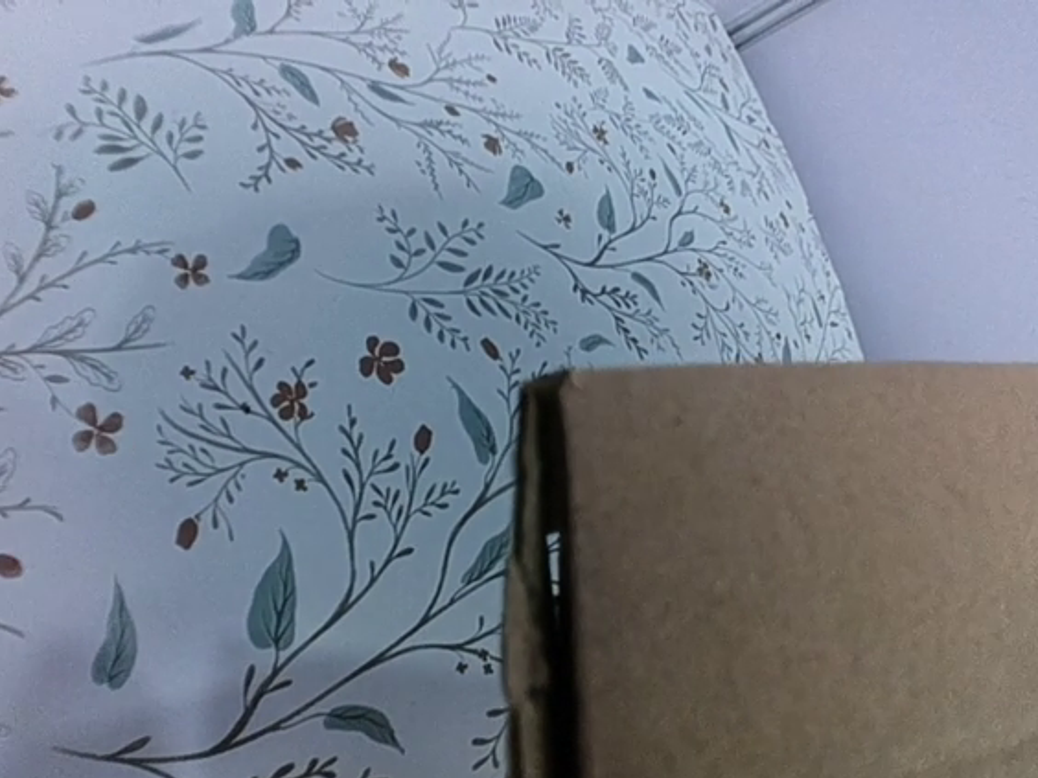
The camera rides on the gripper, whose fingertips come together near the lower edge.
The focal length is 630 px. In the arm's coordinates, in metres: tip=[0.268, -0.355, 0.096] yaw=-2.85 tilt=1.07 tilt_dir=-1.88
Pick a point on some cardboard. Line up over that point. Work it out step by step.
Cardboard: pixel (845, 642)
Where the gripper would land: (570, 756)
Offset right in the picture ≈ -0.014 m (as if seen from straight overhead; perspective puts the point's pixel right of the landing spot)
Offset up in the picture ≈ 0.017 m
Picture right, in the arm's axes = (cos(yaw), sin(yaw)) = (cos(-2.85), sin(-2.85)) = (-0.958, -0.287)
Picture up, in the arm's axes = (-sin(yaw), cos(yaw)) = (0.287, -0.958)
Move = offset right * picture right + offset up * picture up = -0.014 * (-0.958, -0.287) + 0.017 * (0.287, -0.958) = (0.018, -0.012) m
Target = tip + move = (0.268, -0.355) + (0.018, -0.012) = (0.286, -0.367) m
Length of the move = sqrt(0.018^2 + (-0.012)^2) = 0.022 m
Lined up to begin with (within 0.02 m)? 0.022 >= 0.02, so no
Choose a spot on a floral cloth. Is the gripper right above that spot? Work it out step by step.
Floral cloth: pixel (299, 234)
Where the gripper would land: (570, 756)
Offset right in the picture ≈ -0.031 m
Offset up in the picture ≈ 0.143 m
Picture right, in the arm's axes = (cos(yaw), sin(yaw)) = (cos(-2.85), sin(-2.85)) = (-0.958, -0.287)
Picture up, in the arm's axes = (-sin(yaw), cos(yaw)) = (0.287, -0.958)
Move = offset right * picture right + offset up * picture up = -0.031 * (-0.958, -0.287) + 0.143 * (0.287, -0.958) = (0.071, -0.128) m
Target = tip + move = (0.268, -0.355) + (0.071, -0.128) = (0.339, -0.483) m
Length of the move = sqrt(0.071^2 + (-0.128)^2) = 0.146 m
Lined up (within 0.02 m)? 0.146 >= 0.02, so no
